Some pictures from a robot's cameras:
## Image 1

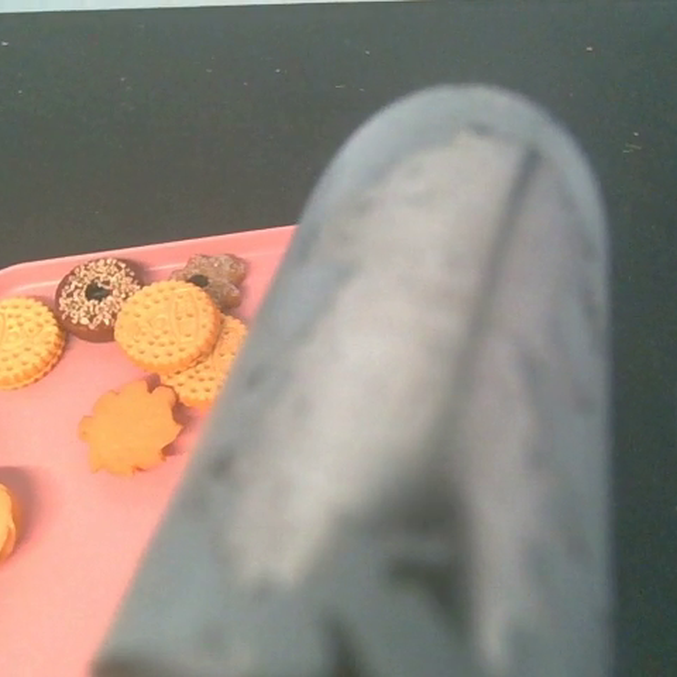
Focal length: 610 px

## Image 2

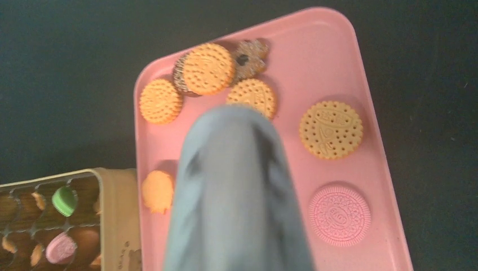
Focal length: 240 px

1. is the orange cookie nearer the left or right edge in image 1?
Left
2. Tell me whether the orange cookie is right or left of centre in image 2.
Right
